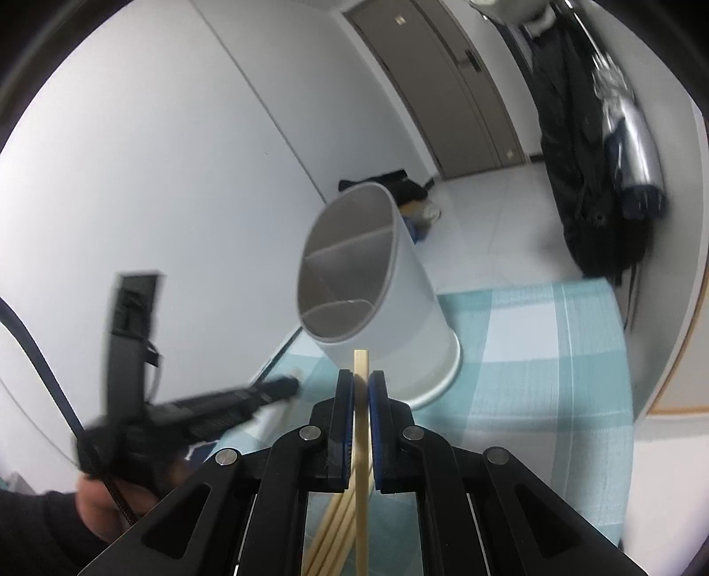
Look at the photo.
The distance from the camera to the surface at 378,361 is 200 millimeters.
Seen from the camera, the surface at 175,377 lies at a depth of 850 millimeters.
From the viewpoint of this photo, the surface at 440,289 is 1103 millimeters away.
Along the camera's viewing axis, the surface at 241,244 is 1068 millimeters out.
